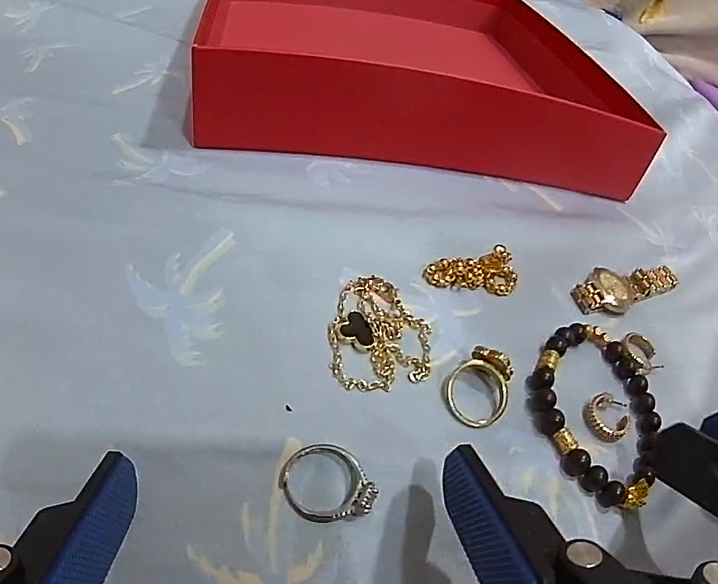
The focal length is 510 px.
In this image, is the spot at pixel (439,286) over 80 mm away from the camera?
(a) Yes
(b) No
a
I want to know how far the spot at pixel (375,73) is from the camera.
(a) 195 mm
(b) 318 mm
a
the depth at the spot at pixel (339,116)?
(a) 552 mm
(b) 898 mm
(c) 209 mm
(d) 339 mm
c
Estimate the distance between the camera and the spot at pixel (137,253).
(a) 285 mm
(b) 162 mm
b
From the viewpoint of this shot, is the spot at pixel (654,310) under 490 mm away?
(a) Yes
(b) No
a
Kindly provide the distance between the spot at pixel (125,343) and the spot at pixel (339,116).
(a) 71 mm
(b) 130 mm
b
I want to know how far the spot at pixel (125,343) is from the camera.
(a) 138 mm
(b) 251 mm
a
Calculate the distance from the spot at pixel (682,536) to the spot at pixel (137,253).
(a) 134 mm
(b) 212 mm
b
